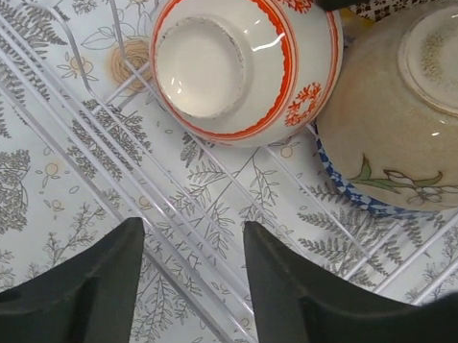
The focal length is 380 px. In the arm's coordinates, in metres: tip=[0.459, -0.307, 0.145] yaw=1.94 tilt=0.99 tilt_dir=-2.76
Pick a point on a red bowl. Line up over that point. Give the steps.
Red bowl: pixel (237, 45)
Where the gripper would land: (197, 227)
Offset right in the picture: about 0.019 m
Offset up in the picture: about 0.084 m
Picture right, in the arm's axes = (cos(yaw), sin(yaw)) = (cos(1.94), sin(1.94)) = (-0.361, 0.933)
Picture up, in the arm's axes = (-sin(yaw), cos(yaw)) = (-0.933, -0.361)
Move = offset right * picture right + offset up * picture up = 0.019 * (-0.361, 0.933) + 0.084 * (-0.933, -0.361) = (-0.085, -0.013) m
Goal = tip + move = (0.459, -0.307) + (-0.085, -0.013) = (0.374, -0.320) m
Length of the move = sqrt((-0.085)^2 + (-0.013)^2) = 0.086 m
Lined up before moving (within 0.02 m)? 0.086 >= 0.02, so no
